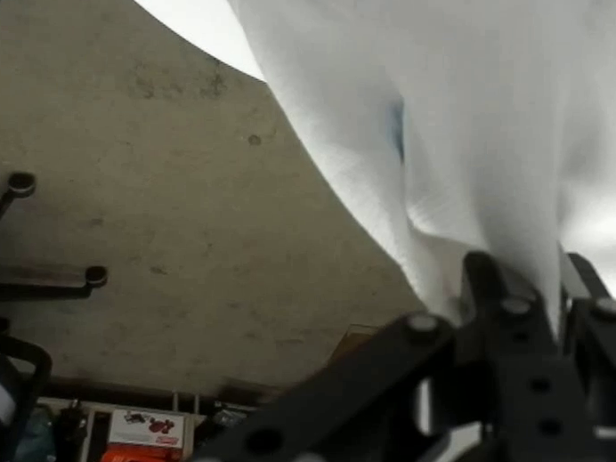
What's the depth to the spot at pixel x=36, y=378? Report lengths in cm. 196.0 cm.
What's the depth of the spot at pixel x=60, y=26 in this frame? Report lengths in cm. 160.7 cm.
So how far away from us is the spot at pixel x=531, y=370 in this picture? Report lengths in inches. 3.9 in.
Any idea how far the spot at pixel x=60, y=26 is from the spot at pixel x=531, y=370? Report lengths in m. 1.702 m.
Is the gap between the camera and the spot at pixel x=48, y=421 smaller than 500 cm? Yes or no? Yes.
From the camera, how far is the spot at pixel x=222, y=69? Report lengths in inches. 66.9 in.
